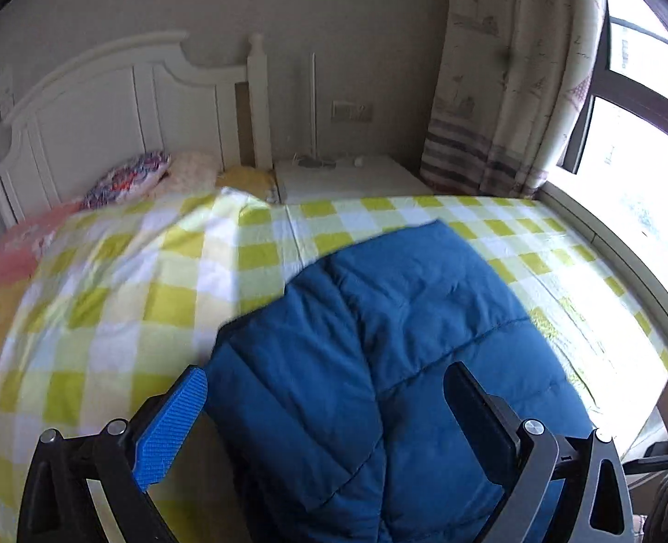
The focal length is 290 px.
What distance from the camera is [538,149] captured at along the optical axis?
0.562 metres

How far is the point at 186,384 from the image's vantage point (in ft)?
0.284

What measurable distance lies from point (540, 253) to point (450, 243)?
1.216 ft

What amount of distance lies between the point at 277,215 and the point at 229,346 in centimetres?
35.9

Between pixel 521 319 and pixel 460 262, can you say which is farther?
pixel 460 262

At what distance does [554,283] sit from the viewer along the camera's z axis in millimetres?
382

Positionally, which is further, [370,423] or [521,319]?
[521,319]

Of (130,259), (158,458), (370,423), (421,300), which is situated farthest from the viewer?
(130,259)

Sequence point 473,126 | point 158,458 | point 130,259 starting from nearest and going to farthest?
point 158,458
point 130,259
point 473,126

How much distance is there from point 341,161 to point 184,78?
0.726m

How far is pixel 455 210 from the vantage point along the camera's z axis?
21.14 inches

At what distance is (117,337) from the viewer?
20.9 cm

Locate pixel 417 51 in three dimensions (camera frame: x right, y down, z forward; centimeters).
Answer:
(36.3, -94.9, 91.4)

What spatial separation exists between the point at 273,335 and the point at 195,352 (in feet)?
0.417

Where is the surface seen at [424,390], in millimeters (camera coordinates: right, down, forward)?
(50, 65, 142)

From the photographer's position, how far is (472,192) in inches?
37.82

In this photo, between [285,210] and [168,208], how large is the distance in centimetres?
20.4

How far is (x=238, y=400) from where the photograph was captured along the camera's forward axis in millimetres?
131

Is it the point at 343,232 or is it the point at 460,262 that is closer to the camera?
the point at 460,262

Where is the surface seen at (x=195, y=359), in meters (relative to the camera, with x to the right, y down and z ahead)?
(-0.127, 0.079, 0.230)

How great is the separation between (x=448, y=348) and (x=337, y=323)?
0.070m

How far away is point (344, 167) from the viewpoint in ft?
3.536

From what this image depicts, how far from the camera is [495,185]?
0.818m
